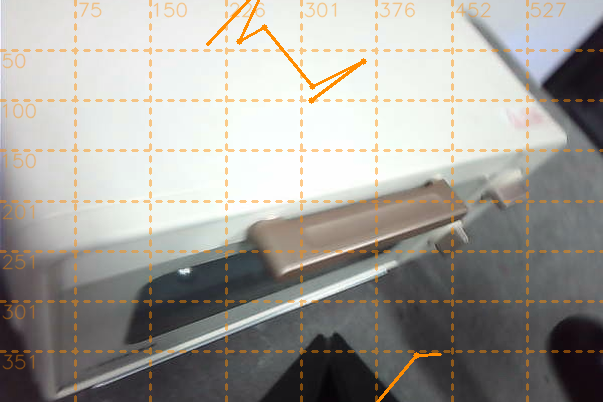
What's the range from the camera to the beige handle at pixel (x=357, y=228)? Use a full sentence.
Looking through the camera, the beige handle at pixel (x=357, y=228) is about 225 millimeters away.
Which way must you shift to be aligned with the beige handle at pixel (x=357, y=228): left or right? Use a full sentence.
To reach the beige handle at pixel (x=357, y=228), the hand has to go right.
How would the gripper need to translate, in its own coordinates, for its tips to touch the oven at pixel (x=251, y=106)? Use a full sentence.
Relative to the gripper's fingertips, the oven at pixel (x=251, y=106) is positioned 39 millimeters left, 53 millimeters up and 124 millimeters forward.
